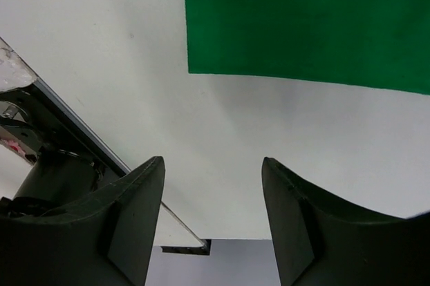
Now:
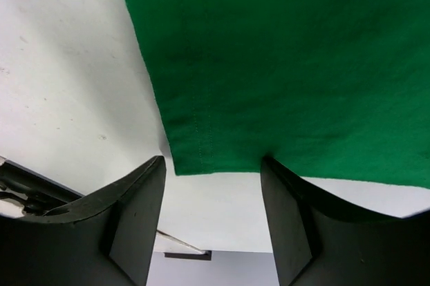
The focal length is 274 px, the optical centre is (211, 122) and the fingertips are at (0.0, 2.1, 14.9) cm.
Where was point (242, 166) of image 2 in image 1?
[250, 65]
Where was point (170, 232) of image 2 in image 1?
[173, 208]
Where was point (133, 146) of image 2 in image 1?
[155, 47]
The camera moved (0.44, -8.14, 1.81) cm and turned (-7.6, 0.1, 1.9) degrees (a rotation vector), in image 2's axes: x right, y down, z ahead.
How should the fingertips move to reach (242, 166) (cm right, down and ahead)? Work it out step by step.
Same point in image 1: (250, 65)
Lens distortion: small
Corrected for the turn = (250, 65) rotated by (7.6, -0.1, -1.9) degrees = (248, 24)
Shift in y = 24 − 166 = -142 px
Pixels from centre = 24 − 122 = -98 px
Depth = (focal length × move down − pixels from centre × move ahead) / shift = (274 × (-8.14) − (-98) × 1.81) / (-142) = (-2230.36 − (-177.38)) / (-142) = -2052.98 / (-142) = 14.5 cm
Right of the camera = (x − centre x) × depth / focal length = (242 − 211) × 14.5 / 274 = 1.6 cm
Down from the camera = (y − centre y) × depth / focal length = (166 − 122) × 14.5 / 274 = 2.3 cm
Offset = (right, down, depth) − fingertips = (1.6, 2.3, 14.5) − (0.0, 2.1, 14.9) = (1.6, 0.2, -0.4) cm
Between the fingers? yes
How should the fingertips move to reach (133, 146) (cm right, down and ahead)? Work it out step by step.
Same point in image 1: (155, 47)
Lens distortion: small
Corrected for the turn = (155, 47) rotated by (7.6, -0.1, -1.9) degrees = (149, 8)
Shift in y = 8 − 146 = -138 px
Pixels from centre = 8 − 122 = -114 px
Depth = (focal length × move down − pixels from centre × move ahead) / shift = (274 × (-8.14) − (-114) × 1.81) / (-138) = (-2230.36 − (-206.34)) / (-138) = -2024.02 / (-138) = 14.7 cm
Right of the camera = (x − centre x) × depth / focal length = (133 − 211) × 14.7 / 274 = -4.2 cm
Down from the camera = (y − centre y) × depth / focal length = (146 − 122) × 14.7 / 274 = 1.3 cm
Offset = (right, down, depth) − fingertips = (-4.2, 1.3, 14.7) − (0.0, 2.1, 14.9) = (-4.2, -0.8, -0.2) cm
Between the fingers? maybe
